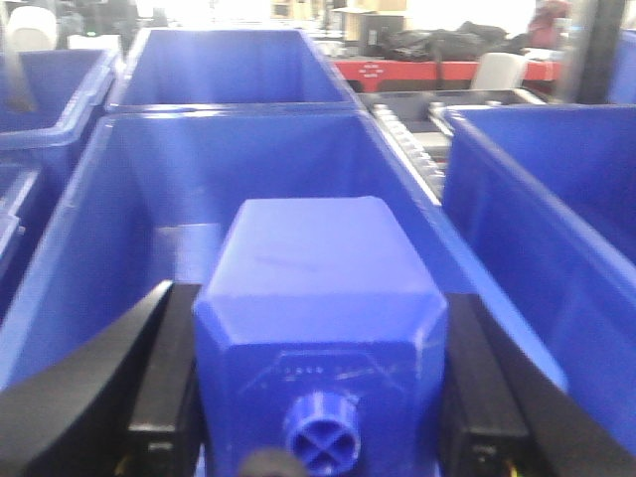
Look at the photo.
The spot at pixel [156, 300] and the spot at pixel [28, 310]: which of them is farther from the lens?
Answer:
The spot at pixel [28, 310]
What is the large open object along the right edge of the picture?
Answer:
A blue bin
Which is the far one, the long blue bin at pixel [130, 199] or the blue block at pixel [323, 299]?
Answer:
The long blue bin
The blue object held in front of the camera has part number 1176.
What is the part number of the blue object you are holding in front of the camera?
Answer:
Its part number is 1176.
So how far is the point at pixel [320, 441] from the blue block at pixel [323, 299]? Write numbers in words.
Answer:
Two centimetres
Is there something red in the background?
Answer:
Yes, there is
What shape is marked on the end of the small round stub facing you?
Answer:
A cross, like an X
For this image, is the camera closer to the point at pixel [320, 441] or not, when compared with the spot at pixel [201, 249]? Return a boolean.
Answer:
True
